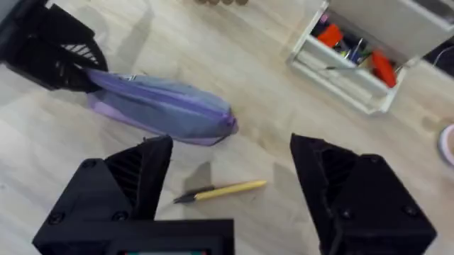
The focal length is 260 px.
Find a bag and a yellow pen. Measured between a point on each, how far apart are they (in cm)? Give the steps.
Bag: at (161, 105), depth ≈ 33.2 cm
Yellow pen: at (208, 192), depth ≈ 39.6 cm
Difference across the image ≈ 13.9 cm
Depth difference = 39.6 - 33.2 = 6.4 cm
Straight-line distance = √(difference across the image² + depth difference²) = √(13.9² + 6.4²) = 15.3 cm
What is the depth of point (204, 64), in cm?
44.9
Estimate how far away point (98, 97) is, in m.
0.382
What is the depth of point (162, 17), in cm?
46.0
